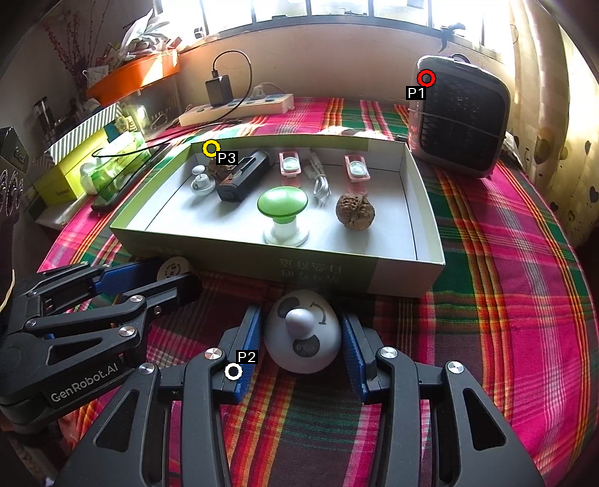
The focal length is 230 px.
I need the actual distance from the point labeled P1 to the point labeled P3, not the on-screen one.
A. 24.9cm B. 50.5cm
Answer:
A
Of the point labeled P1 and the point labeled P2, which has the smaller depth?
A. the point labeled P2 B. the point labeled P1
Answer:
A
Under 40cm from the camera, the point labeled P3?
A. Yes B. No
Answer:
A
